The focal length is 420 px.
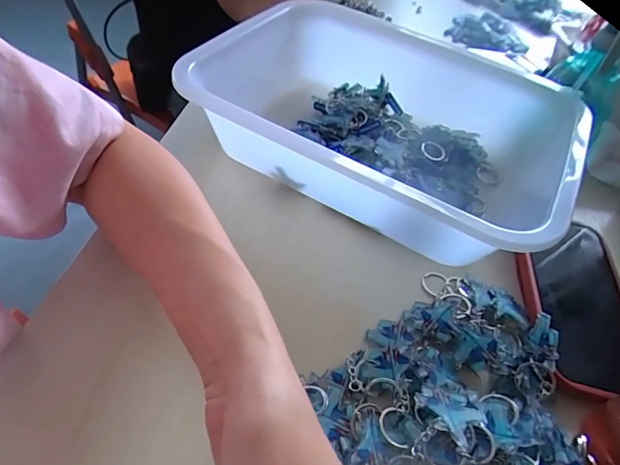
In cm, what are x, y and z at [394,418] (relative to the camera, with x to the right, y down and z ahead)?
(5.3, 11.7, 26.6)

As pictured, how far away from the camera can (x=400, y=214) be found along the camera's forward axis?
31.2cm

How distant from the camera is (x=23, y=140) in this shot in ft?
0.78

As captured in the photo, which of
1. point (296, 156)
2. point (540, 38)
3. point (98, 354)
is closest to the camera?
point (98, 354)

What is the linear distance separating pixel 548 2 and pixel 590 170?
0.47 m

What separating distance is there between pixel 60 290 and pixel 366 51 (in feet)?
1.29

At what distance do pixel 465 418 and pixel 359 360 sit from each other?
0.07 m

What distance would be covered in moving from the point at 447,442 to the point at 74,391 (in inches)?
9.17

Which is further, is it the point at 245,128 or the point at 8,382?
the point at 245,128

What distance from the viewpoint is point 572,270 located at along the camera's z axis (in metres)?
0.54

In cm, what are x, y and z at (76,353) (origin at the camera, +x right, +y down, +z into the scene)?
(-15.3, 7.9, 27.4)

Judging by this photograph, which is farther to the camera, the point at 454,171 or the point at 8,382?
the point at 454,171

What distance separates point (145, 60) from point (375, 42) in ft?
1.79

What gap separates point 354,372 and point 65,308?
0.660ft

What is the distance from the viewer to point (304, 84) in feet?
1.55

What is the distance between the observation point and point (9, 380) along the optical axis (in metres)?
0.26

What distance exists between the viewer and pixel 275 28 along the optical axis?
1.475ft

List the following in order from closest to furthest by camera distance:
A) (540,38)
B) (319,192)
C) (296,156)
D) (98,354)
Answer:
(98,354) < (296,156) < (319,192) < (540,38)

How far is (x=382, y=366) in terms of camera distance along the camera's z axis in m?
0.29

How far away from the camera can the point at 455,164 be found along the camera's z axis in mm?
434

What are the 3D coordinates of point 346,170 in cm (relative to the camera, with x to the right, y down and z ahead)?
(2.6, -4.4, 30.0)

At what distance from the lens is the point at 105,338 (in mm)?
280

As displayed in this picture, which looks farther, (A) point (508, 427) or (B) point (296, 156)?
(B) point (296, 156)
